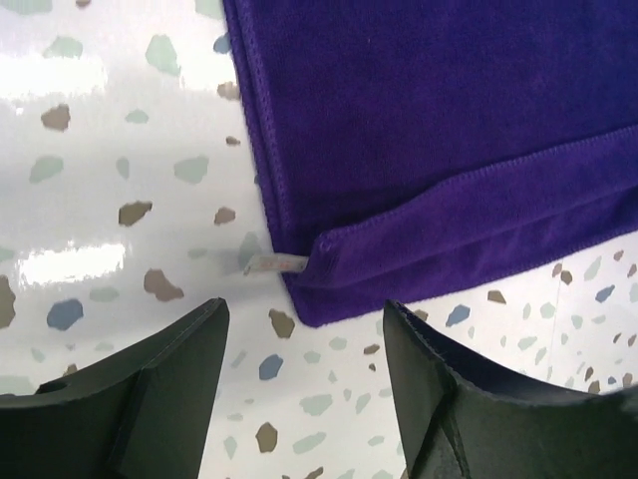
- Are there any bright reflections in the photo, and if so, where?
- Yes, glare on the left side
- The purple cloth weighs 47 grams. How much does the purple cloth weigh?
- 47 grams
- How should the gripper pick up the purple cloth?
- Pinch a folded edge firmly and lift slowly so it doesn't slip or drag.
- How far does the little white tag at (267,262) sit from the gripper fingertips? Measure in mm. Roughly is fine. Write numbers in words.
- forty-eight millimetres
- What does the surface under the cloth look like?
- White with grey, green and brown speckles
